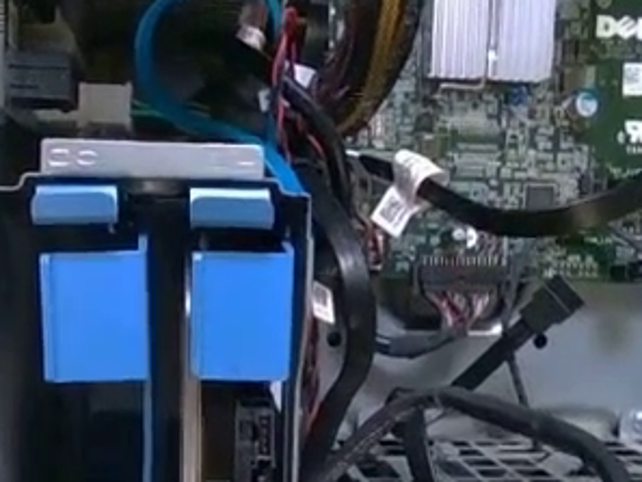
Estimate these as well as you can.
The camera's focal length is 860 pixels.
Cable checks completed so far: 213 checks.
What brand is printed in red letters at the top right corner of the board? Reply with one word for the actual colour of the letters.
White
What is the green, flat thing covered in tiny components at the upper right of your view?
It is a computer circuit board.
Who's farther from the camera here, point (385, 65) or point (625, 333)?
Point (625, 333)
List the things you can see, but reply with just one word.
Electronics
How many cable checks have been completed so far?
So far, 213 checks have been completed.
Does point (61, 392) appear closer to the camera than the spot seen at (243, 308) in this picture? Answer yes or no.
No
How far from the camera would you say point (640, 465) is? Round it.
30cm
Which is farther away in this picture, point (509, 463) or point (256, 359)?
Point (509, 463)
